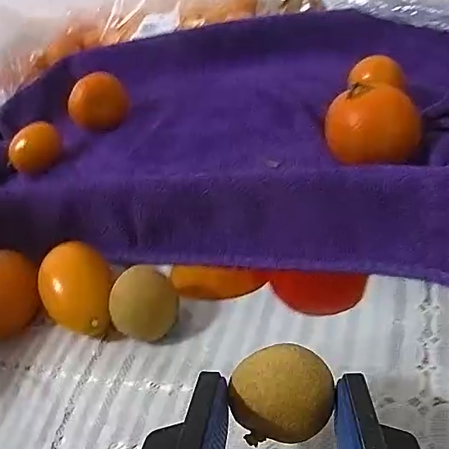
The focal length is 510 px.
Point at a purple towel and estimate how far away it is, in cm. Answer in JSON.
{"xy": [232, 88], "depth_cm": 32.9}
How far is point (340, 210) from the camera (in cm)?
17.8
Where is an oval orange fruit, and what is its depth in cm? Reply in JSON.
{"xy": [73, 273], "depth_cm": 18.6}
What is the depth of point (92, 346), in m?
0.190
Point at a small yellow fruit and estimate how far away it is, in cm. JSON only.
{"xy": [282, 387], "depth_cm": 10.8}
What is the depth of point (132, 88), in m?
0.371
